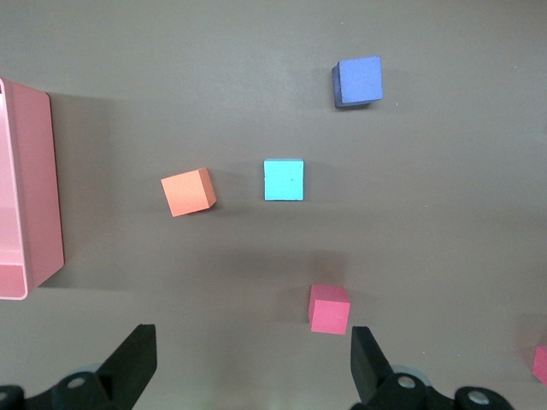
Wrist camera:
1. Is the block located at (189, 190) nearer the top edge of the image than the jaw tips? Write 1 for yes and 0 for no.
1
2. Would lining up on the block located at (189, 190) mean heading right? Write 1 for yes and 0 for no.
0
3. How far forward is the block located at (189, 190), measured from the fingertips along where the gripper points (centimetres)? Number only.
34.0
